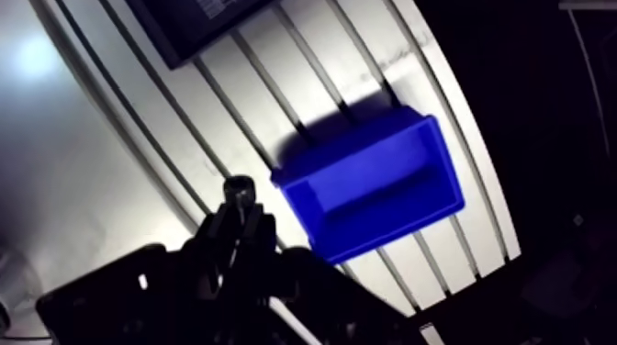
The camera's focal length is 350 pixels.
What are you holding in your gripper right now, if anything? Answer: Nothing that can be seen
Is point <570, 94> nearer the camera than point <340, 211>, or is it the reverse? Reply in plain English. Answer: Point <340, 211> is in front.
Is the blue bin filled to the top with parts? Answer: No, the blue bin looks empty
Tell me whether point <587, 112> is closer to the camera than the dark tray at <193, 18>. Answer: No
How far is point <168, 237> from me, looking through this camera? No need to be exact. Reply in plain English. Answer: 42 cm from the camera.
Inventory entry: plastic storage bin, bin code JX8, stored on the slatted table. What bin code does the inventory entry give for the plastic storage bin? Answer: JX8
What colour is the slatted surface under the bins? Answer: White or light grey
